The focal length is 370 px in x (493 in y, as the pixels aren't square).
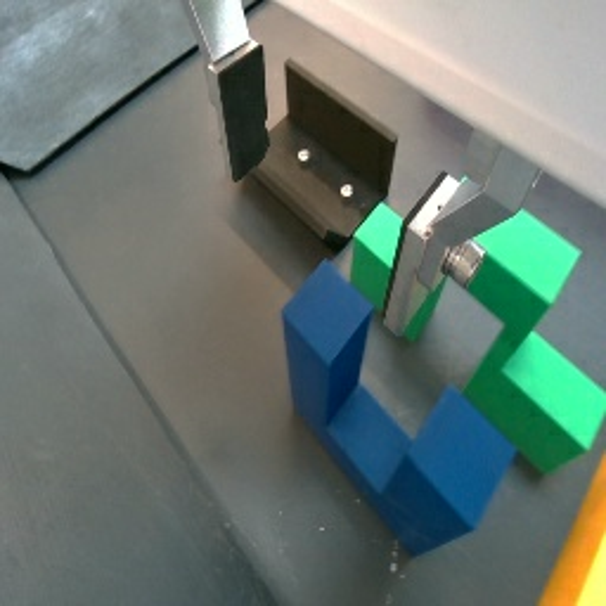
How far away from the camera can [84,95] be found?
0.37 metres

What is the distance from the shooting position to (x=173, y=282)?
0.30 meters

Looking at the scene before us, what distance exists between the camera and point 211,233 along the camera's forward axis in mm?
320

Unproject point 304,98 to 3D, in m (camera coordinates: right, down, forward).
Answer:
(0.007, -0.139, 0.332)

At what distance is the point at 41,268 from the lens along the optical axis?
11.41 inches

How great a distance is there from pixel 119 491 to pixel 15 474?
0.05 meters

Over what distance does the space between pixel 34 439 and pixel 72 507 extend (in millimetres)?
39

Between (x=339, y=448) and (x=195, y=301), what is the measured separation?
0.482 ft

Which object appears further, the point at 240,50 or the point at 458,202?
the point at 240,50

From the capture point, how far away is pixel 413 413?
0.820ft

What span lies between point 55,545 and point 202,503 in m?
0.08

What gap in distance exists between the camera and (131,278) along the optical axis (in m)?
0.31

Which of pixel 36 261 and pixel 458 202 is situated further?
pixel 36 261

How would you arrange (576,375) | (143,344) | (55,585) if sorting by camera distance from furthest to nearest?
(143,344) > (576,375) > (55,585)

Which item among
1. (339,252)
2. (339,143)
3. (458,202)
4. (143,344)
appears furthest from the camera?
(339,143)

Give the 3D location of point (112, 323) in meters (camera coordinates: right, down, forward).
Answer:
(-0.145, 0.012, 0.290)

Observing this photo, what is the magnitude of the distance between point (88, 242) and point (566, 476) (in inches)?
15.13

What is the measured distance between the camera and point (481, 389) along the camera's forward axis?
235 millimetres

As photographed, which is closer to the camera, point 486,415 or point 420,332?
point 486,415

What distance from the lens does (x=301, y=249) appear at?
30.8 centimetres

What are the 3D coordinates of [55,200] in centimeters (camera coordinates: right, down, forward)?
(-22.7, -7.3, 34.5)

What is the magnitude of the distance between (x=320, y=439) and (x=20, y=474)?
16.4cm

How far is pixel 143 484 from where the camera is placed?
21.0 cm
